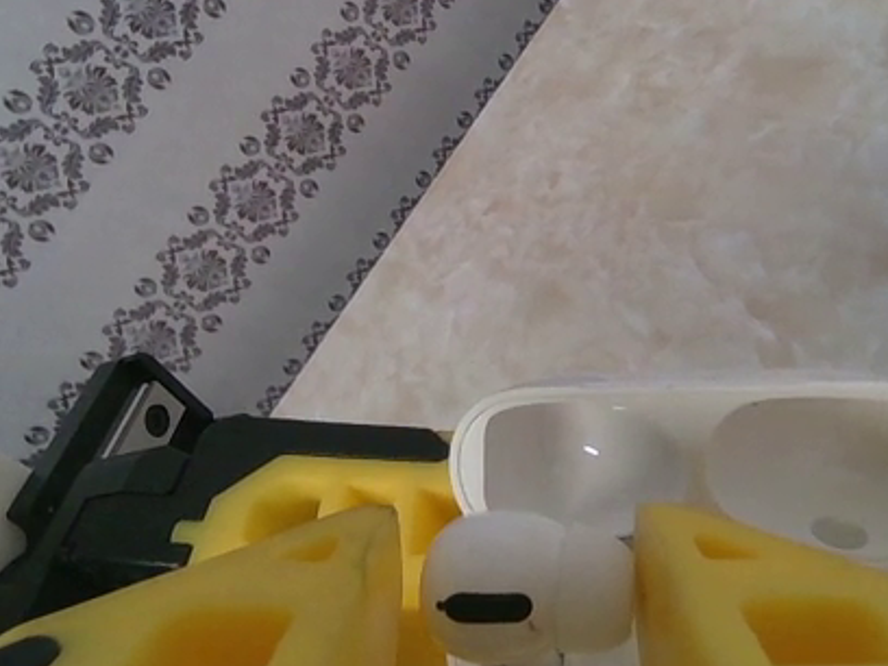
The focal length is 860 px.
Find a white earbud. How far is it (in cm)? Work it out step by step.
Location: (538, 590)
Endpoints: (432, 609), (632, 609)
Size in pixels = 632 − 432 = 200 px
Physical size ≈ 2.0 cm
Distance = focal length × physical size / size in pixels = 860 × 2.0 / 200 = 8.6 cm
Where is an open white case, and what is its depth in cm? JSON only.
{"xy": [719, 466], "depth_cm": 9.7}
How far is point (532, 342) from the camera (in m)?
0.479
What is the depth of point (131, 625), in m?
0.065
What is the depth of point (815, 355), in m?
0.375
